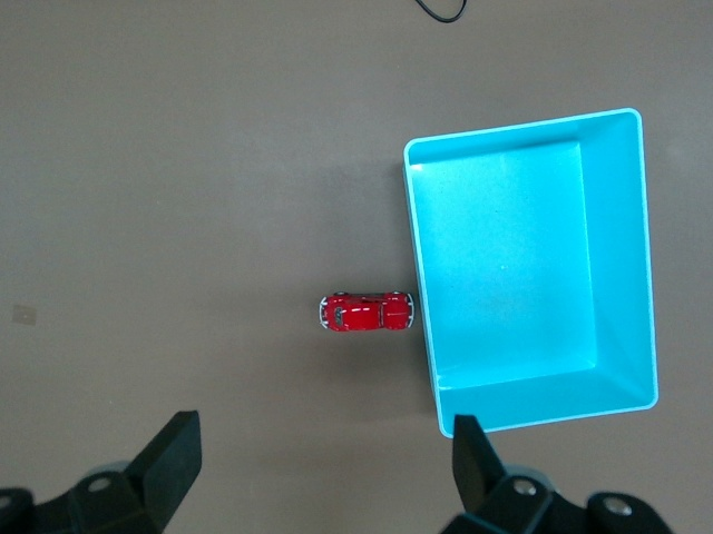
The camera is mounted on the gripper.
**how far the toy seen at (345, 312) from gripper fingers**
34.8 centimeters

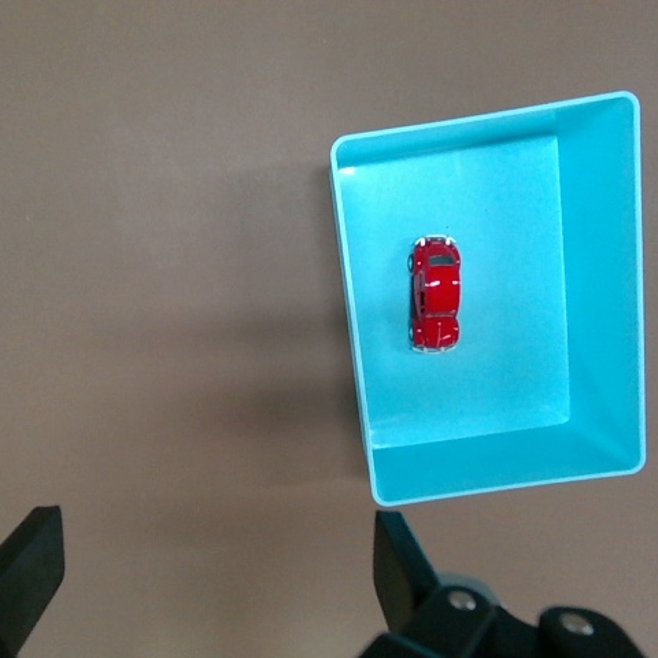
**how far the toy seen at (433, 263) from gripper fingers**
39.9 centimeters

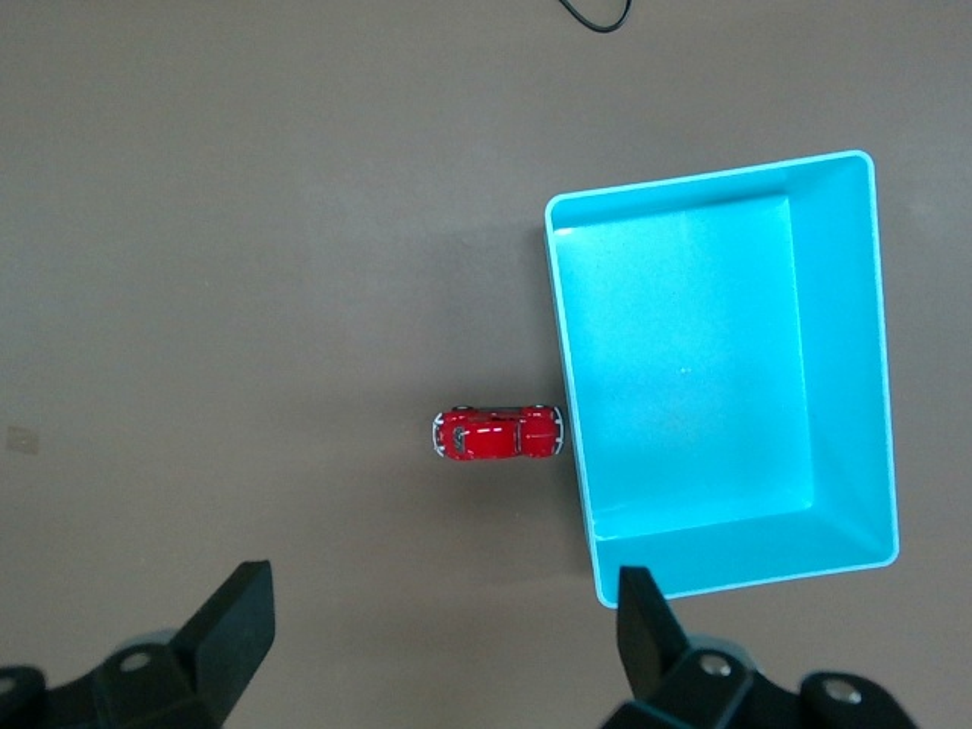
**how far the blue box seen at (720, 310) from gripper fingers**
44.3 centimeters

